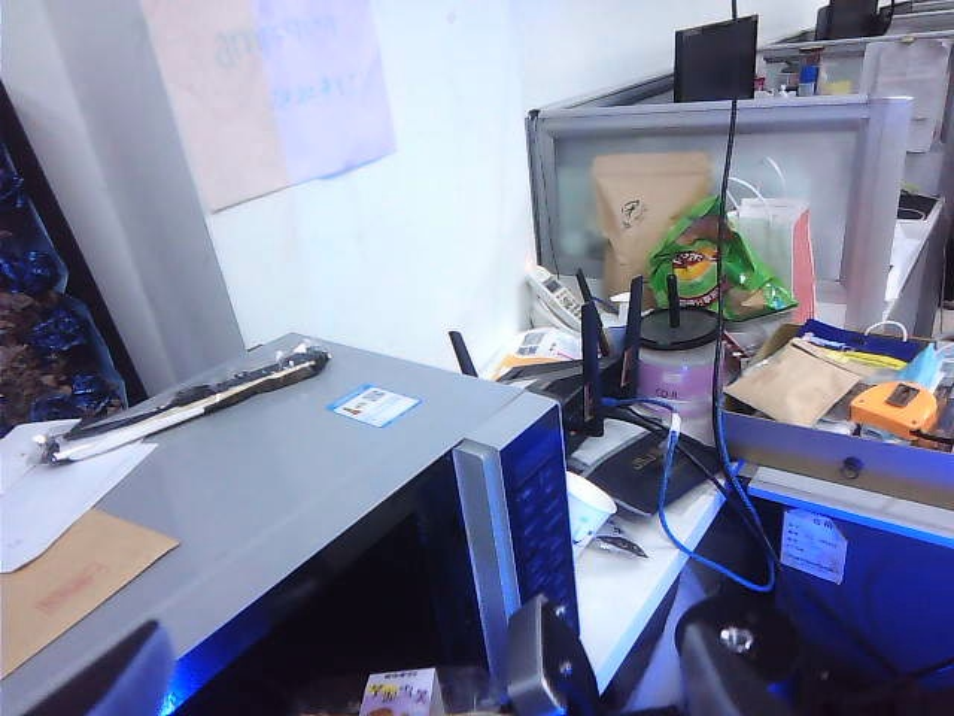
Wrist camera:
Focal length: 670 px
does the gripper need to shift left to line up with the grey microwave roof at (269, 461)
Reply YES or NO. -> YES
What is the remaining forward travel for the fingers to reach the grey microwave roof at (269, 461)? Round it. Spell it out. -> Thirty-one centimetres
